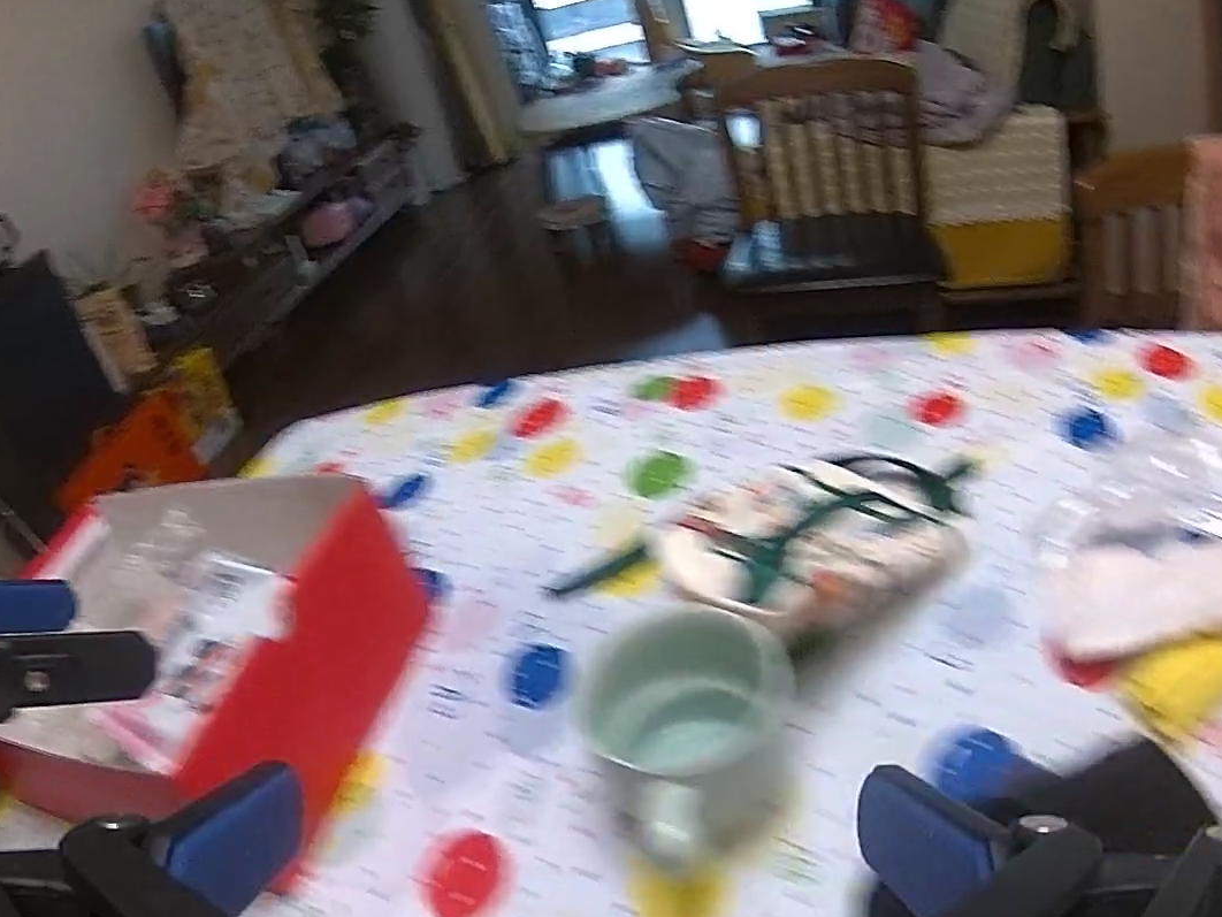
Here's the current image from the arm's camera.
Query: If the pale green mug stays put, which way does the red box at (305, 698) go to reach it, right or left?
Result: Right
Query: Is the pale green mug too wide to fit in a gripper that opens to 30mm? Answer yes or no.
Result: Yes
